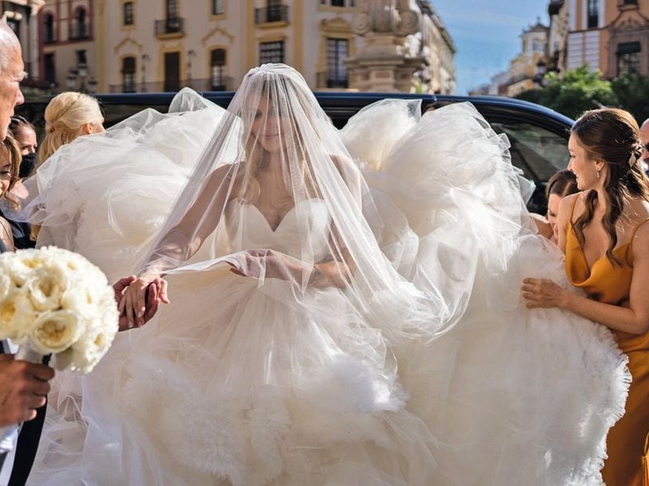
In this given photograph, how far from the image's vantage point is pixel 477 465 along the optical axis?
10.1 ft

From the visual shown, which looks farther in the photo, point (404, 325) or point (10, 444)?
point (404, 325)

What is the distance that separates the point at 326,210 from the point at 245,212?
1.18ft

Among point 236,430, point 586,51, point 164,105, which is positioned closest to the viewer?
point 236,430

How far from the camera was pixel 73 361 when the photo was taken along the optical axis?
176cm

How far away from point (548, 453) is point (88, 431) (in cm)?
180

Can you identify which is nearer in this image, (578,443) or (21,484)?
(21,484)

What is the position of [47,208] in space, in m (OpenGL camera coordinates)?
(-1.38, 0.17, -3.84)

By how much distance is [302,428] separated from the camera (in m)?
2.94

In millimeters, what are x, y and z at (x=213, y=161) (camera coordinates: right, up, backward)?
(-503, 371, -3513)

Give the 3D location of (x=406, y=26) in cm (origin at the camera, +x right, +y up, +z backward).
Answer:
(145, 386, -1390)

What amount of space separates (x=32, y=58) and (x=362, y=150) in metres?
26.1

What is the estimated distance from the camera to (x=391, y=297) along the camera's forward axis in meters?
3.26

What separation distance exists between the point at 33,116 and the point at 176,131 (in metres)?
2.85

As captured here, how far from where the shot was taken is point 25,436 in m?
2.14

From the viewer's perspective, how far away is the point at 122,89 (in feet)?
71.0

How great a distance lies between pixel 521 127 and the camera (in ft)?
19.6

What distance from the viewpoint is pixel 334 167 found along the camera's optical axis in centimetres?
349

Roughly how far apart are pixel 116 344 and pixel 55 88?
24845mm

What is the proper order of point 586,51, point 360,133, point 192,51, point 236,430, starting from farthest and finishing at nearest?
point 586,51 > point 192,51 > point 360,133 > point 236,430

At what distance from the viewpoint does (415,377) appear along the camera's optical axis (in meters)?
3.17

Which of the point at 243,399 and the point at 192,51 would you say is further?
the point at 192,51

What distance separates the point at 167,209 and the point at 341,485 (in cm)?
157
